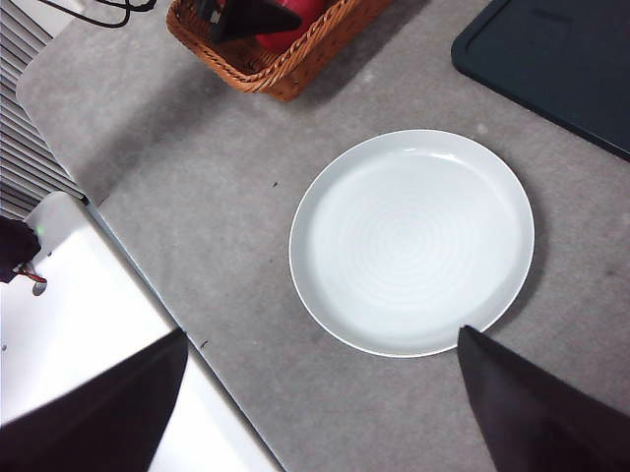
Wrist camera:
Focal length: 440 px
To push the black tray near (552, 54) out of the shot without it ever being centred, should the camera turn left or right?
left
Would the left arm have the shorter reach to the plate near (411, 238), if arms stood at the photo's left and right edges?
no
